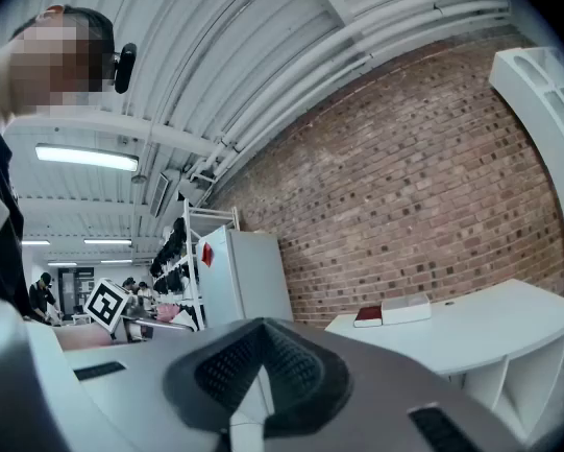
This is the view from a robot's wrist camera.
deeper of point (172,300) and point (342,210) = point (172,300)
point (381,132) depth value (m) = 0.99
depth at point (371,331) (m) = 0.67
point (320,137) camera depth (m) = 1.30
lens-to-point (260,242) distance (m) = 1.21
